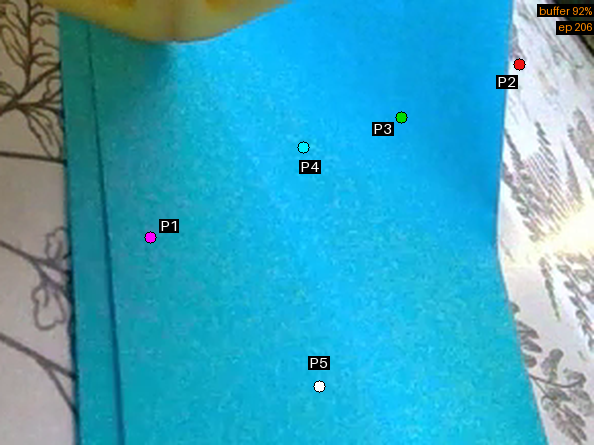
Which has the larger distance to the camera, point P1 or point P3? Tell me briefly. Point P3 sits farther back.
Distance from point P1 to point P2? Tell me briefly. Around 233 millimetres, point to point.
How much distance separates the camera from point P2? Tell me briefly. About 282 millimetres.
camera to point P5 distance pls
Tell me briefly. Its depth is about 84 millimetres.
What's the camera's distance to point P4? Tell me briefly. Close to 106 millimetres.
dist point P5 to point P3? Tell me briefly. My estimate is 68 millimetres.
